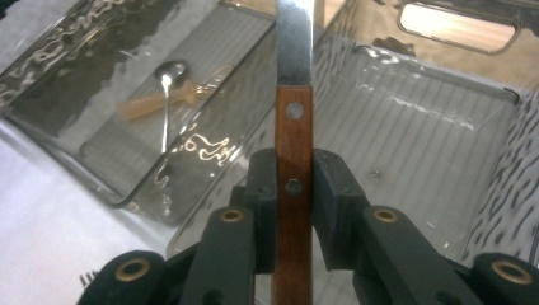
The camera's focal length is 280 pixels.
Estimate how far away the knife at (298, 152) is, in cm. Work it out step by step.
Physical size ~ 1.1 cm
Edge pixels: (276, 152), (312, 152)
Size in pixels = 312 - 276 = 36 px
Depth = focal length * physical size / size in pixels = 280 * 1.1 / 36 = 8.6 cm
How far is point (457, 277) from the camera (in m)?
0.049
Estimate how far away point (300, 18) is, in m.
0.089
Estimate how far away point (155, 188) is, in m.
0.185
